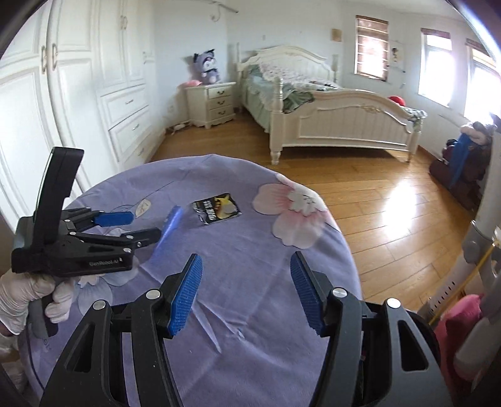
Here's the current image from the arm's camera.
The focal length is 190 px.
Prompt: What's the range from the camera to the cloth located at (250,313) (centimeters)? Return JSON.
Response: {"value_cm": 16.6}

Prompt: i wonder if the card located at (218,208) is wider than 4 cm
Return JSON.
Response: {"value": true}

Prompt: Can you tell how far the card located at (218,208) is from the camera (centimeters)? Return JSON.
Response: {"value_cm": 28.8}

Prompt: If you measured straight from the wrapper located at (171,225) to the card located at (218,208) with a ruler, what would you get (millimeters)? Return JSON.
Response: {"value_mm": 75}

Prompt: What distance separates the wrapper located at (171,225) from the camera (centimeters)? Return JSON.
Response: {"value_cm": 25.2}

